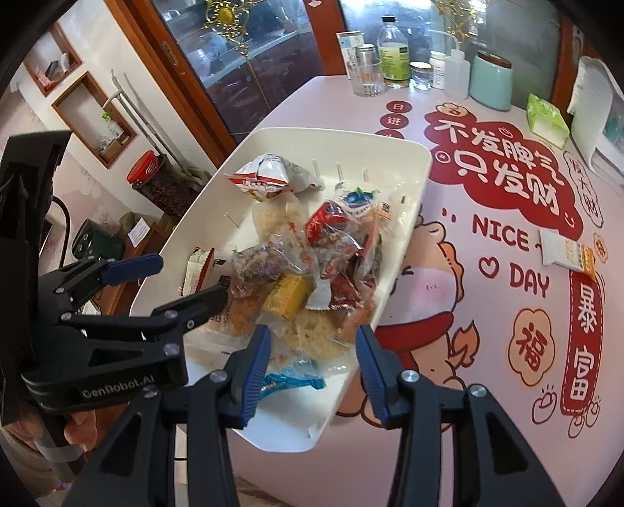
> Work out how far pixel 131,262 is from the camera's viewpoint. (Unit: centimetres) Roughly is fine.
15 centimetres
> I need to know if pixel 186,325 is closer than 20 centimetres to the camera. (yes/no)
yes
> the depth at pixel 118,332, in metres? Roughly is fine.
0.08 metres
